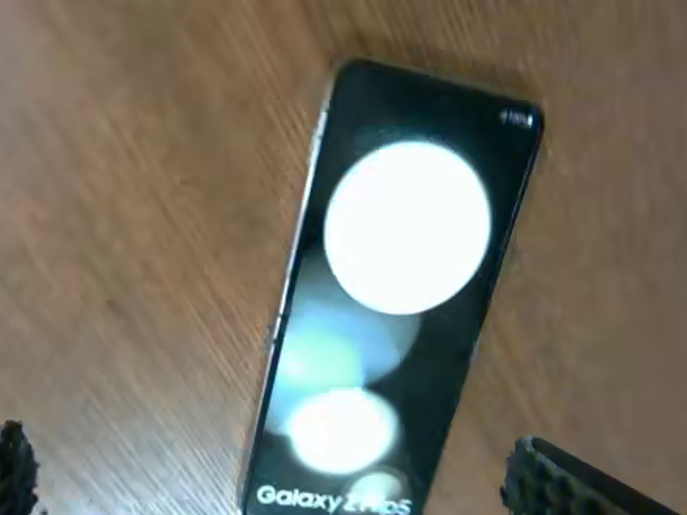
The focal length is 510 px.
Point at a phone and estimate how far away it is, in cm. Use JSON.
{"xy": [427, 142], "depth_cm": 17.3}
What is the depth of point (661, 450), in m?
0.224
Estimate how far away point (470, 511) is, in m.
0.216
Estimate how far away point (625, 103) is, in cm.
18.4
